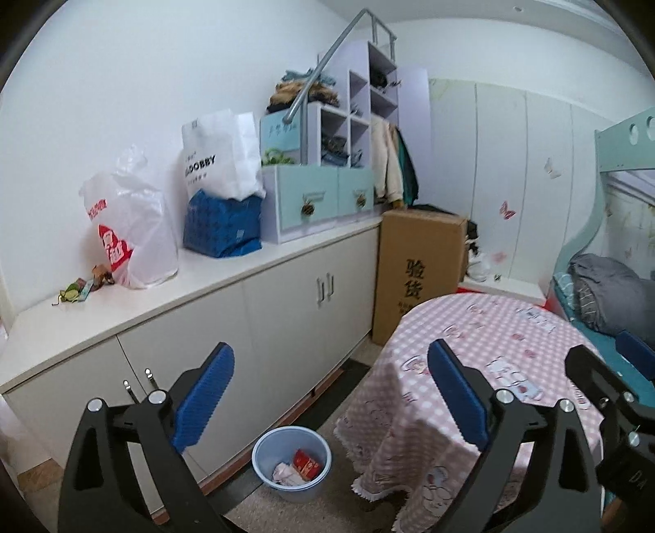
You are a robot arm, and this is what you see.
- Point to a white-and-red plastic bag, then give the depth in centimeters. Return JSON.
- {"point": [127, 230], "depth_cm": 53.3}
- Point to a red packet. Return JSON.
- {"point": [307, 464]}
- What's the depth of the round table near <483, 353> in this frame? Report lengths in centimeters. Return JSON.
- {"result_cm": 42.6}
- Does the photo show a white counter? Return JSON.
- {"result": true}
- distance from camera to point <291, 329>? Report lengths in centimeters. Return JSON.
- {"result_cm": 90.9}
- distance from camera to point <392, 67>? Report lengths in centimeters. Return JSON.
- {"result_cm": 141.0}
